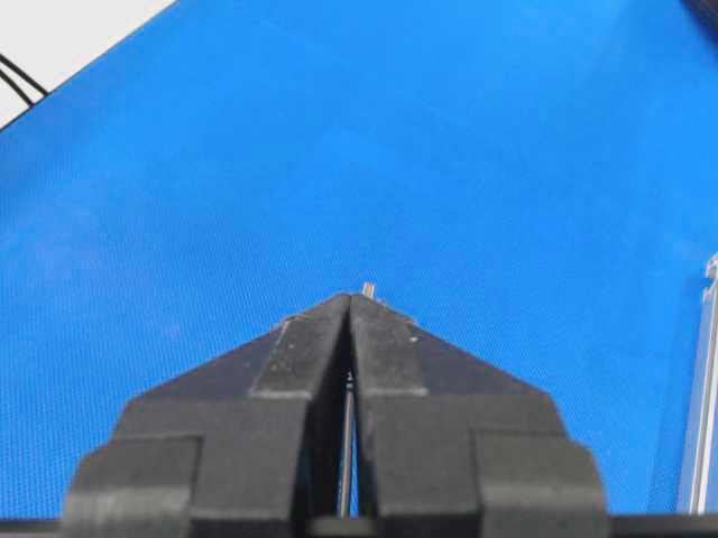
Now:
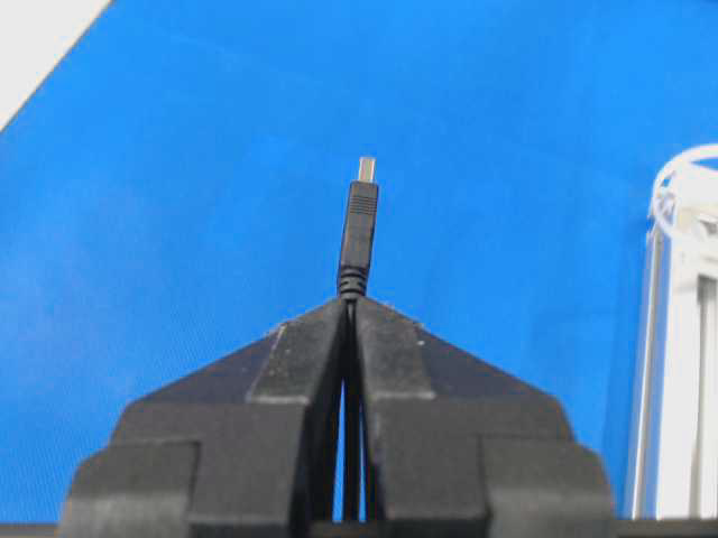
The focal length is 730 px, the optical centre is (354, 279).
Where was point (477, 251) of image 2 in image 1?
[538, 274]
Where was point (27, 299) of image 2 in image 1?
[87, 231]
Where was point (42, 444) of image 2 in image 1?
[81, 372]
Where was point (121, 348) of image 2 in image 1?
[176, 295]
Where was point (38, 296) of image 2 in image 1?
[99, 230]
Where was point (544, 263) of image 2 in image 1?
[603, 297]
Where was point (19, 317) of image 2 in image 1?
[76, 246]
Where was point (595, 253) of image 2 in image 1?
[653, 297]
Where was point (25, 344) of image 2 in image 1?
[78, 273]
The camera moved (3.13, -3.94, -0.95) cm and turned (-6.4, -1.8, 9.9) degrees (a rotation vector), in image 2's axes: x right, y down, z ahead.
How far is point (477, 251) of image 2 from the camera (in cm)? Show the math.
Match in image 1: (538, 274)
Lens distortion: small
With the camera's turn undone = (538, 274) rotated by (6.4, 1.8, -9.9) degrees = (554, 158)
Disparity in y = 158 − 251 = -93 px
Pixels from centre = 158 − 279 = -121 px
Depth = (focal length × move down − pixels from centre × move ahead) ÷ disparity = (730 × (-3.94) − (-121) × (-0.95)) ÷ (-93) = (-2876.2 − 114.95) ÷ (-93) = -2991.15 ÷ (-93) = 32.2 cm
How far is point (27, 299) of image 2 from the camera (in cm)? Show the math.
Match in image 1: (87, 231)
Lens distortion: small
With the camera's turn undone = (87, 231) rotated by (6.4, 1.8, -9.9) degrees = (99, 195)
Disparity in y = 195 − 299 = -104 px
Pixels from centre = 195 − 279 = -84 px
Depth = (focal length × move down − pixels from centre × move ahead) ÷ disparity = (730 × (-3.94) − (-84) × (-0.95)) ÷ (-104) = (-2876.2 − 79.8) ÷ (-104) = -2956 ÷ (-104) = 28.4 cm
